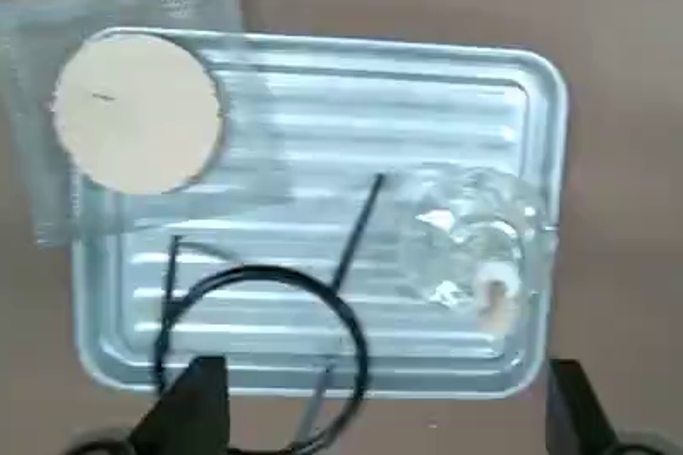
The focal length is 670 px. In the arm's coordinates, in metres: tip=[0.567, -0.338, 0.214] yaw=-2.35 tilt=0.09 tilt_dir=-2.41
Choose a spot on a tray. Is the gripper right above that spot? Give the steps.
Tray: pixel (362, 109)
Spot straight below the gripper: (380, 202)
Gap right in the picture ~ -0.009 m
Gap up in the picture ~ 0.052 m
Picture right, in the arm's axes = (cos(yaw), sin(yaw)) = (cos(-2.35), sin(-2.35)) = (-0.703, -0.711)
Picture up, in the arm's axes = (-sin(yaw), cos(yaw)) = (0.711, -0.703)
Move = gap right * picture right + gap up * picture up = -0.009 * (-0.703, -0.711) + 0.052 * (0.711, -0.703) = (0.043, -0.030) m
Goal = tip + move = (0.567, -0.338) + (0.043, -0.030) = (0.610, -0.368) m
Distance to move = sqrt(0.043**2 + (-0.030)**2) = 0.052 m
Lined up (within 0.02 m)? 0.052 >= 0.02, so no
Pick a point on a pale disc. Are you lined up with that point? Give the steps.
Pale disc: pixel (138, 119)
Spot straight below the gripper: (380, 202)
Gap right in the picture ~ -0.124 m
Gap up in the picture ~ 0.047 m
Picture right, in the arm's axes = (cos(yaw), sin(yaw)) = (cos(-2.35), sin(-2.35)) = (-0.703, -0.711)
Picture up, in the arm's axes = (-sin(yaw), cos(yaw)) = (0.711, -0.703)
Move = gap right * picture right + gap up * picture up = -0.124 * (-0.703, -0.711) + 0.047 * (0.711, -0.703) = (0.121, 0.055) m
Goal = tip + move = (0.567, -0.338) + (0.121, 0.055) = (0.688, -0.283) m
Distance to move = sqrt(0.121**2 + 0.055**2) = 0.133 m
Lined up (within 0.02 m)? 0.133 >= 0.02, so no
